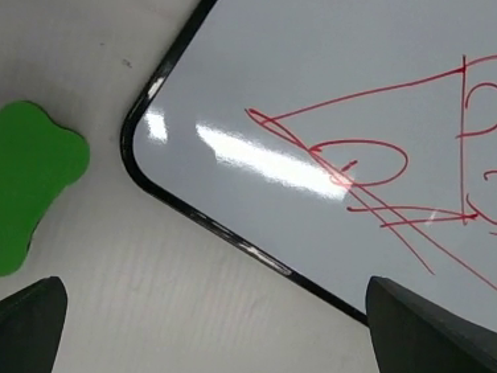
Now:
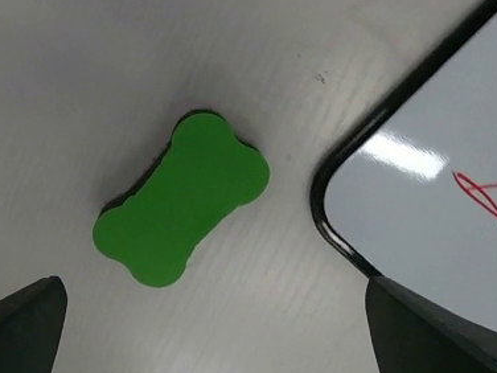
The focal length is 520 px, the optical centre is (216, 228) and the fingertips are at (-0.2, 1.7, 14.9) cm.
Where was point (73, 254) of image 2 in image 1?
out of view
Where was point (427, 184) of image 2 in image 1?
[225, 125]
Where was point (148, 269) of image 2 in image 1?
out of view
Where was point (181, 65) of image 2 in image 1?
out of view
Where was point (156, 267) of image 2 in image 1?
out of view
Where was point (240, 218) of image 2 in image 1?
[72, 195]
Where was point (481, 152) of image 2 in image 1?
[264, 87]
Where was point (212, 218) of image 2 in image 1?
[44, 201]
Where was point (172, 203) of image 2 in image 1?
[1, 189]
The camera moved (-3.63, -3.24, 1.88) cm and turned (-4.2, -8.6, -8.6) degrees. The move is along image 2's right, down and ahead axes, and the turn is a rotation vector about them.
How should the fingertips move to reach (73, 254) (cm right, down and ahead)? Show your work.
Same point in image 1: out of view, so can't triangulate
Depth: about 23.0 cm
Right of the camera = (x - centre x) * depth / focal length = (73 - 216) * 23.0 / 520 = -6.3 cm
Down from the camera = (y - centre y) * depth / focal length = (254 - 228) * 23.0 / 520 = 1.1 cm
Offset = (right, down, depth) - fingertips = (-6.3, 1.1, 23.0) - (-0.2, 1.7, 14.9) = (-6.1, -0.6, 8.1) cm
Between the fingers? no
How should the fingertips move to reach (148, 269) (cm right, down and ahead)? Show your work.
Same point in image 1: out of view, so can't triangulate
Depth: about 21.7 cm
Right of the camera = (x - centre x) * depth / focal length = (148 - 216) * 21.7 / 520 = -2.8 cm
Down from the camera = (y - centre y) * depth / focal length = (269 - 228) * 21.7 / 520 = 1.7 cm
Offset = (right, down, depth) - fingertips = (-2.8, 1.7, 21.7) - (-0.2, 1.7, 14.9) = (-2.6, 0.0, 6.8) cm
Between the fingers? no
